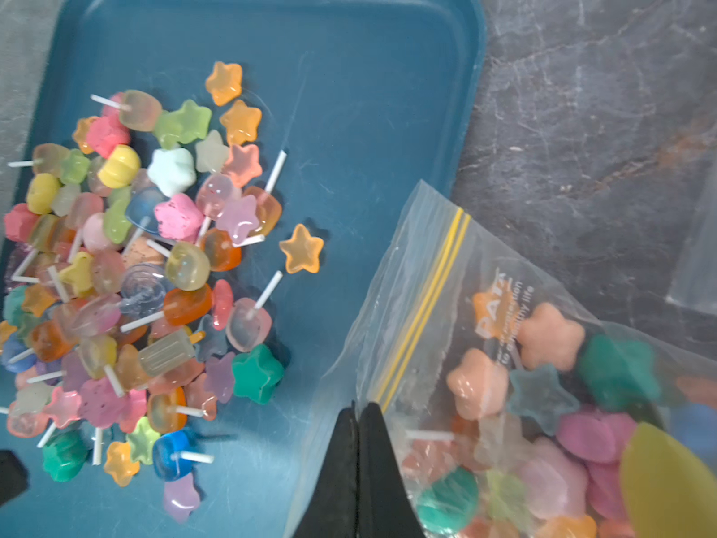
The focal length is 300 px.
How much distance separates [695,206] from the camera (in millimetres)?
125

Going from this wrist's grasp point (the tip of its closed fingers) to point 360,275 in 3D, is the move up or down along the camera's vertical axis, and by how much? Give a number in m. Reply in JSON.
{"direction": "up", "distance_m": 0.046}

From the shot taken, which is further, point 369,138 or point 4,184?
point 4,184

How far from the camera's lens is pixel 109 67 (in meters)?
0.17

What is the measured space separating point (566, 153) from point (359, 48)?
0.10 metres

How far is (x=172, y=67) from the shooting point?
5.91 inches

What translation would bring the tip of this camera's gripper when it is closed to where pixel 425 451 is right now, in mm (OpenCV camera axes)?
(26, 15, 18)

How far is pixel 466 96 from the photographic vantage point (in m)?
0.12

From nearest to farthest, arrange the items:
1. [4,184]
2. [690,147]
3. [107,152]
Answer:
1. [690,147]
2. [107,152]
3. [4,184]

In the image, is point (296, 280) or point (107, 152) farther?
point (107, 152)

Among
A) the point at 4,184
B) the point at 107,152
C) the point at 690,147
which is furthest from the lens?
the point at 4,184

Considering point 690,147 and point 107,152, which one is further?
point 107,152

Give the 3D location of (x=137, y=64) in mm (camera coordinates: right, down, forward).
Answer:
(-120, -103, 159)

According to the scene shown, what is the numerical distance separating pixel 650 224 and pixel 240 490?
0.699ft

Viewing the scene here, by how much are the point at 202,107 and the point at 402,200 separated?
10.7 cm

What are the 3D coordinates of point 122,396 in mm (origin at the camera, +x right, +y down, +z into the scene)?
(-117, 59, 149)

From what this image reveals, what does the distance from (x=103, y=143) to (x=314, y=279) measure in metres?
0.14

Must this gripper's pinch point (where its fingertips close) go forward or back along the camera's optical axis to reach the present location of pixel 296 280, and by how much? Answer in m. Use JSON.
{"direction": "forward", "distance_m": 0.040}

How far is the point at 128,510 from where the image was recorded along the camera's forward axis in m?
0.16

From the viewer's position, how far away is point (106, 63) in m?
0.17

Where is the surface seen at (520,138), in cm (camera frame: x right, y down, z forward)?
(6.8, -5.2, 12.6)

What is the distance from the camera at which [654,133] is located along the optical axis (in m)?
0.12

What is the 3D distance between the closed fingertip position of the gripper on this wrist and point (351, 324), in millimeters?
44

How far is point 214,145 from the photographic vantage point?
0.14 metres

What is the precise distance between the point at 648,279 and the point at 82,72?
31.2 cm

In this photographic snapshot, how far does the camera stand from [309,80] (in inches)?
5.09

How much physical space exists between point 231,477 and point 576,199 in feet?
0.64
